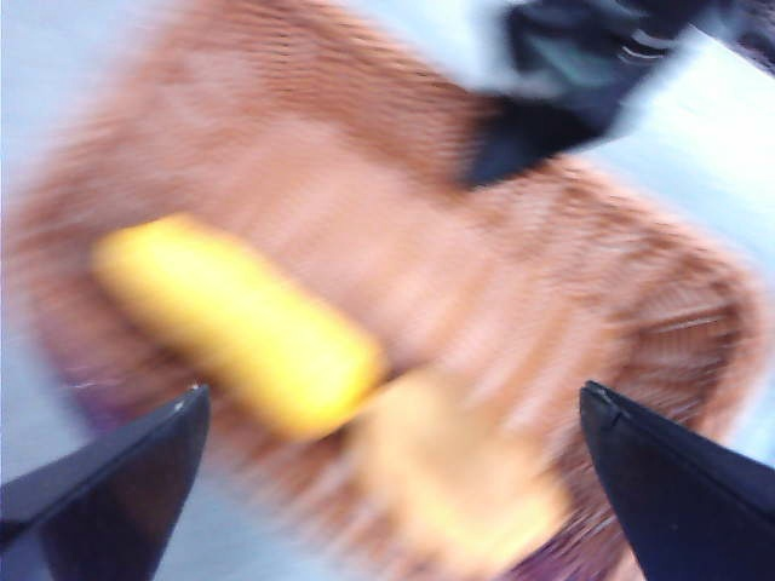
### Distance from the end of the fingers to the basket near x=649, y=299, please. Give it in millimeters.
204

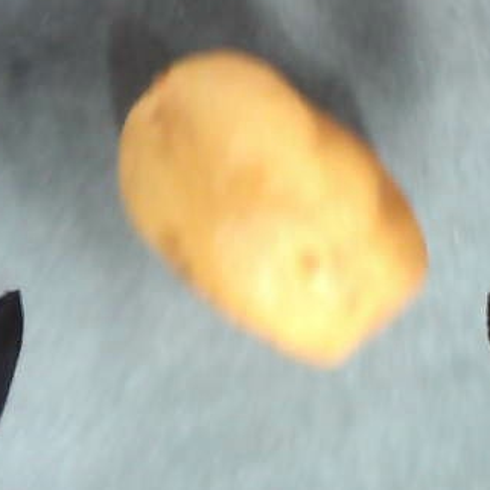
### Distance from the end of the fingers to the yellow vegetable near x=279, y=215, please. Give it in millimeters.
41

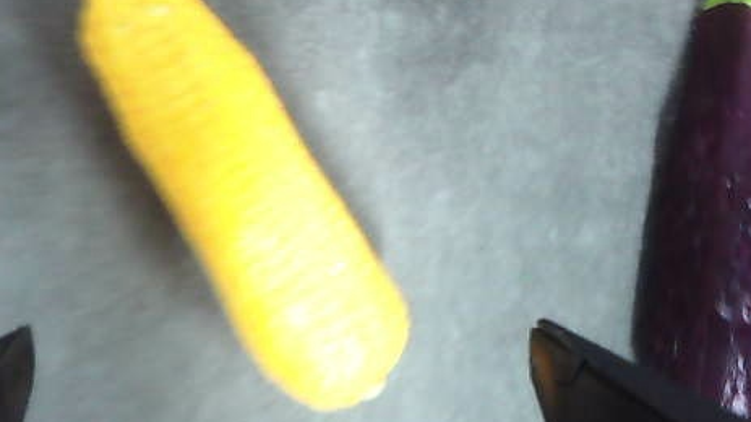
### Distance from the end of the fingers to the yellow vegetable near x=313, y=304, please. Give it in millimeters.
63

